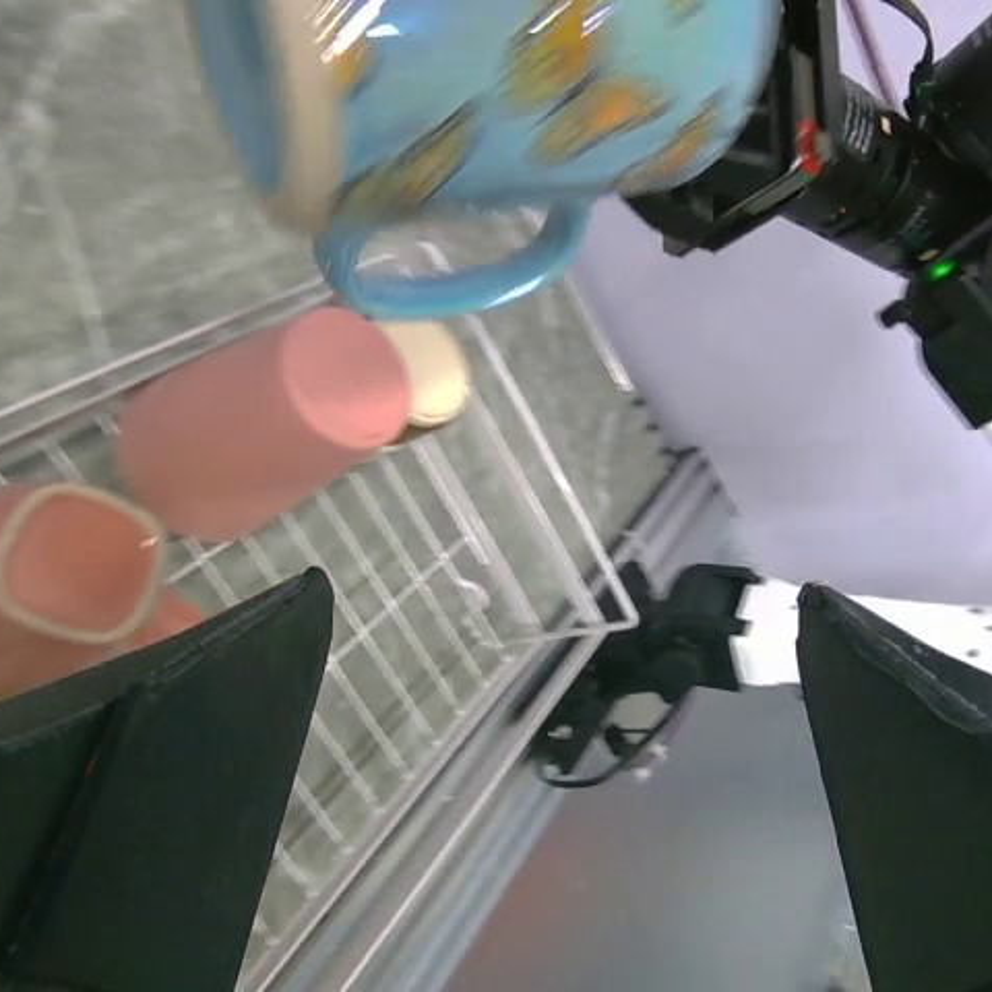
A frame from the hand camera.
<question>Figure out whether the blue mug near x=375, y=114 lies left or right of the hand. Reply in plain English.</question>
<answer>With respect to the fingers, the blue mug near x=375, y=114 is located on the left.</answer>
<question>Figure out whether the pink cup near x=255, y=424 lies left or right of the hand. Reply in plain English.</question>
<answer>With respect to the fingers, the pink cup near x=255, y=424 is located on the left.</answer>
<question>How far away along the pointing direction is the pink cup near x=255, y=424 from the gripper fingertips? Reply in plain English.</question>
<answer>The forward offset of the pink cup near x=255, y=424 from the gripper's fingertips along the approach axis is 0.142 m.</answer>
